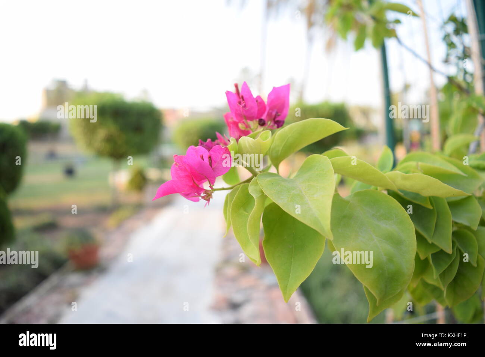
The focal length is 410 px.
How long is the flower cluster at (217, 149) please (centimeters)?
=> approximately 11 centimeters
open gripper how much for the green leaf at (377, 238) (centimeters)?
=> approximately 6 centimeters
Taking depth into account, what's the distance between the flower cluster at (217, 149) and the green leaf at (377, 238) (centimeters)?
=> approximately 11 centimeters
